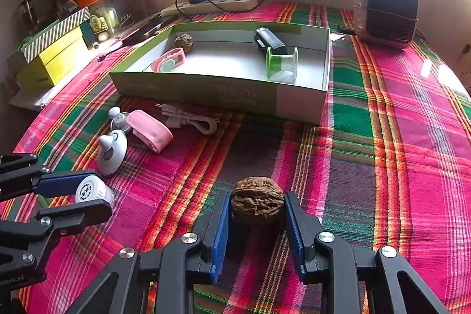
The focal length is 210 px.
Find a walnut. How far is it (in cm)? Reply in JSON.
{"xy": [257, 201], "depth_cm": 10.7}
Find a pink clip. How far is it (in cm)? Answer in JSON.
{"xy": [149, 129], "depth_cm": 14.9}
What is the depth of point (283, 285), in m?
0.10
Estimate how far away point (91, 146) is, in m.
0.17
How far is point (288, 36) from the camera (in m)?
0.25
